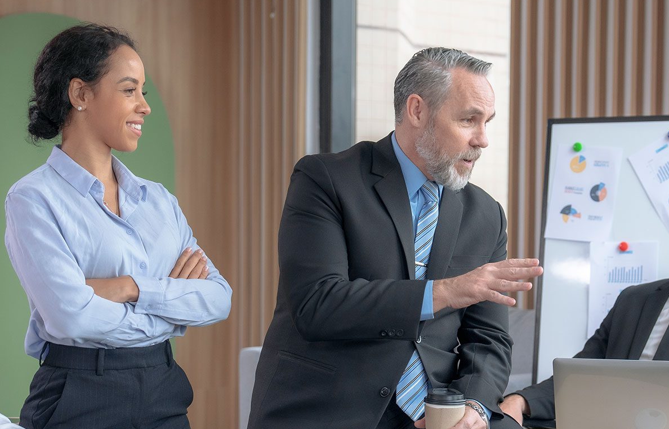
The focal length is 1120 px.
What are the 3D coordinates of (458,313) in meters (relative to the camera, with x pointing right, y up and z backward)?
(0.29, -0.23, -2.59)

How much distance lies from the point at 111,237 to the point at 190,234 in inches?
12.5

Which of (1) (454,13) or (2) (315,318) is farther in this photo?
(1) (454,13)

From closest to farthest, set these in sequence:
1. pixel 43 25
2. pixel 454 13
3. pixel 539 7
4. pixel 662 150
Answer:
pixel 662 150, pixel 539 7, pixel 43 25, pixel 454 13

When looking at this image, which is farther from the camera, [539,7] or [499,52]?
[499,52]

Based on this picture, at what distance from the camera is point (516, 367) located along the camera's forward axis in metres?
5.21

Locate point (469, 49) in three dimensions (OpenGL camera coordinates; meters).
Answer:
(0.99, 1.20, -8.25)

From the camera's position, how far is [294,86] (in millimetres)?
6766

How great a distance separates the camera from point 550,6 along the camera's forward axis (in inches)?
208

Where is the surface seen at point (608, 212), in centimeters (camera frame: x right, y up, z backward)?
(102, 1, -410)

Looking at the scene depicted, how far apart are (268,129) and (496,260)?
14.1 feet

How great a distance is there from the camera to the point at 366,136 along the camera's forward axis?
22.6 ft

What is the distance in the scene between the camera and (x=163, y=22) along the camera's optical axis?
22.7 feet

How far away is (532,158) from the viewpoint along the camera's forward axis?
5364 mm

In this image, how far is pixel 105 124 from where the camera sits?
8.67 feet

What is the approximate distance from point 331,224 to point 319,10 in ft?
14.9

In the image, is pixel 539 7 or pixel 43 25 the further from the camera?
pixel 43 25

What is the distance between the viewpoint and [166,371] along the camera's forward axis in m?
2.51

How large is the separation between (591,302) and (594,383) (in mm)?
1711

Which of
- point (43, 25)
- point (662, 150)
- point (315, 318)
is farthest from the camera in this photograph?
point (43, 25)

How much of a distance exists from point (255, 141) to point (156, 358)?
4.52 meters

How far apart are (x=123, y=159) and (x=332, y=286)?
441 cm

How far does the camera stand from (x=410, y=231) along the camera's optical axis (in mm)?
2522
